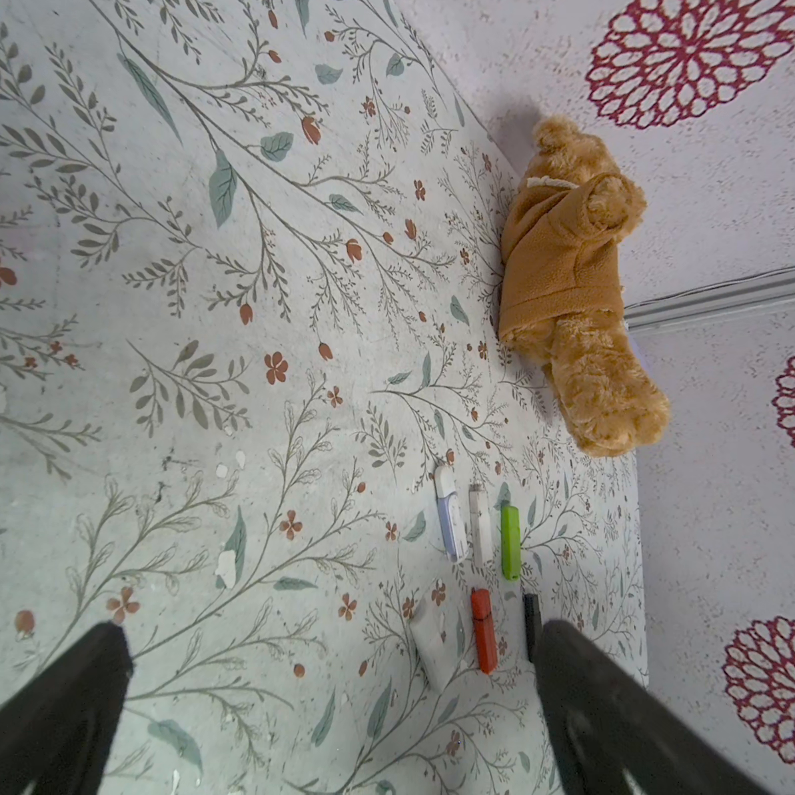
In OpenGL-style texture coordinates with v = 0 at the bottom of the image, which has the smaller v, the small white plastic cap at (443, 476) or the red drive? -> the red drive
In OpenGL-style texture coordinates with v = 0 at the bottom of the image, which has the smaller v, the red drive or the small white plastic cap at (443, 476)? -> the red drive
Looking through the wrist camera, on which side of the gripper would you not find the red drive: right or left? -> left
